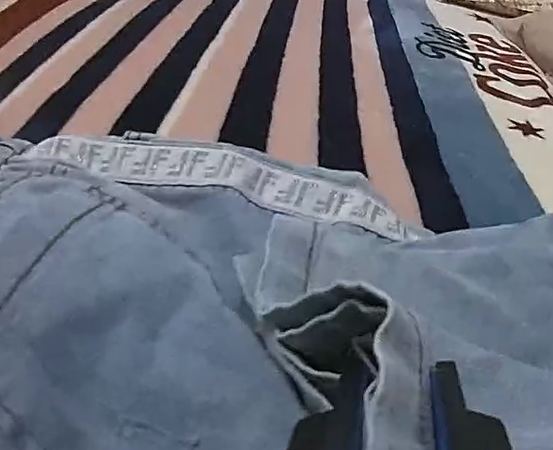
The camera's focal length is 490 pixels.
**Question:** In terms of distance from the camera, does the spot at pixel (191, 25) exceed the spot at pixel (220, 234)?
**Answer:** Yes

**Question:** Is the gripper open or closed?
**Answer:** Open

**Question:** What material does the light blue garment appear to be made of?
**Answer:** Denim or similar fabric

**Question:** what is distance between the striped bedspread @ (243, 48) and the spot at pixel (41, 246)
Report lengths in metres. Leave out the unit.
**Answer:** 0.331

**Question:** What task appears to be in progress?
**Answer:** The gripper appears to be handling a piece of clothing, possibly in order to fold or arrange it.

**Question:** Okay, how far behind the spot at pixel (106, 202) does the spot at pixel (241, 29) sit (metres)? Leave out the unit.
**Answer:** 0.294

